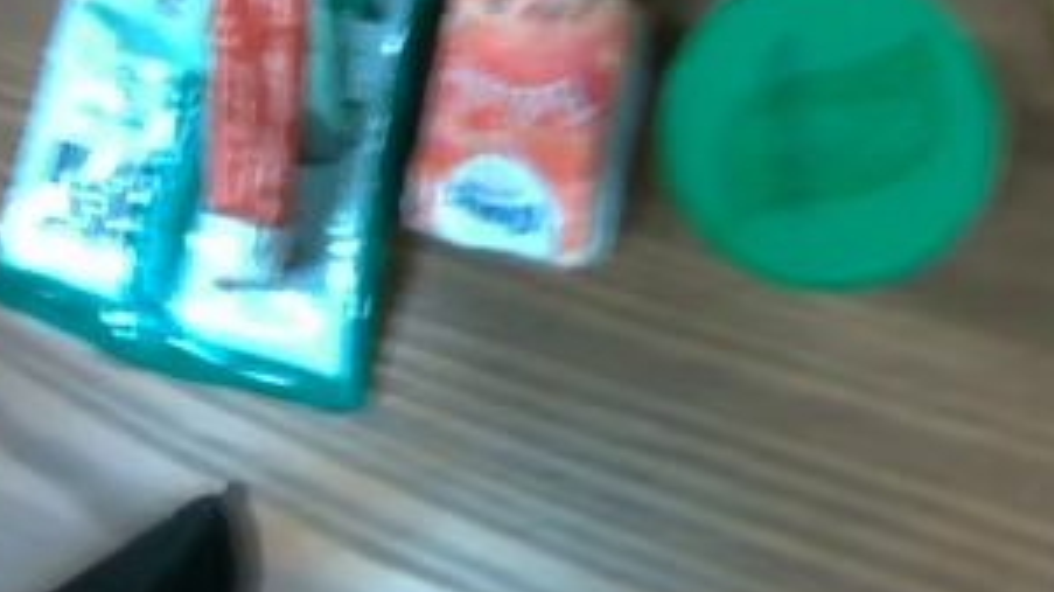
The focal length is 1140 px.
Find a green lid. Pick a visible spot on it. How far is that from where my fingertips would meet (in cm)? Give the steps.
Where the fingertips would meet: at (662, 554), depth ≈ 9.5 cm
Green lid: at (828, 103), depth ≈ 22.3 cm
Ahead = object depth − fingertip depth = 22.3 − 9.5 = 12.8 cm
Right of the fingertips ≈ 3.2 cm
Down from the fingertips ≈ -4.2 cm
Distance = √(ahead² + right² + down²) = √(12.8² + 3.2² + (-4.2)²) = 13.8 cm
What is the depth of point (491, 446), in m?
0.33
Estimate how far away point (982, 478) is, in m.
0.29
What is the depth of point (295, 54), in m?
0.31
